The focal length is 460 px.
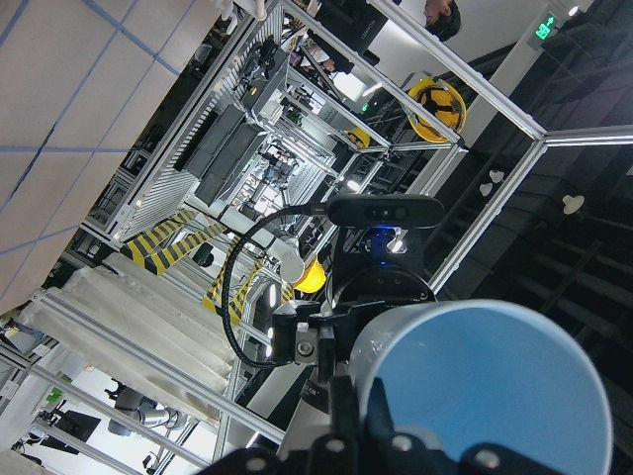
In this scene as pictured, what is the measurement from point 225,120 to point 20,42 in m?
1.695

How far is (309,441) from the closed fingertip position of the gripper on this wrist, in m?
0.369

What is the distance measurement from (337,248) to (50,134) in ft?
2.128

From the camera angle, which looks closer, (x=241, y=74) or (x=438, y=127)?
(x=438, y=127)

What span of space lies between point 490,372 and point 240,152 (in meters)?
2.147

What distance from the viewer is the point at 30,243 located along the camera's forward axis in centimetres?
100.5

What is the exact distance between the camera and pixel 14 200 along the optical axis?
796mm

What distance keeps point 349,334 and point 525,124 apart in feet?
4.058

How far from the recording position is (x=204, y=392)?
1.555m

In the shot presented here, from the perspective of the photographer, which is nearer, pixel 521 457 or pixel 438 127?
pixel 521 457

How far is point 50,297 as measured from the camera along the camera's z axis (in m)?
1.357

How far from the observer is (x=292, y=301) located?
1.065 ft

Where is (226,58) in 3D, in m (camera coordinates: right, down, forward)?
(-0.342, -0.663, 1.685)

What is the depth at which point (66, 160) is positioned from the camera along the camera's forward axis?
894mm

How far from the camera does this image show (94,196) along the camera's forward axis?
1.221 m

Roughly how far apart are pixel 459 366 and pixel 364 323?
6.9 cm

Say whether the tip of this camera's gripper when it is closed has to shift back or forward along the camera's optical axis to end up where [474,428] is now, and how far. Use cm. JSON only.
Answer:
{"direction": "forward", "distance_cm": 4.1}

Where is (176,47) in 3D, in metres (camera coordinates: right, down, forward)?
(-0.326, -0.440, 1.048)

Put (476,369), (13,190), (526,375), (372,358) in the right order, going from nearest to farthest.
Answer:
1. (372,358)
2. (526,375)
3. (476,369)
4. (13,190)

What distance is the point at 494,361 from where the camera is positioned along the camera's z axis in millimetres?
196

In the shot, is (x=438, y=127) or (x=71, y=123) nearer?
(x=71, y=123)

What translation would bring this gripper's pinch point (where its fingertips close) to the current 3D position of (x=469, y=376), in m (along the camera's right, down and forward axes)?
(0.056, 0.005, 0.049)

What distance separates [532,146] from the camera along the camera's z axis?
135.7 centimetres

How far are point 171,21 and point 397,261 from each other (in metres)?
0.815

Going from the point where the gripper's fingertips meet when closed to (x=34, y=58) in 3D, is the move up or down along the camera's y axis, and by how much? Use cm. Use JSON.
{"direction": "up", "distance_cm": 29.0}

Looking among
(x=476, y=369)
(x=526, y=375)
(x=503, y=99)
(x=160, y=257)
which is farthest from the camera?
(x=160, y=257)

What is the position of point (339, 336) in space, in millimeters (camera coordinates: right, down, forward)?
(11, 54, 255)
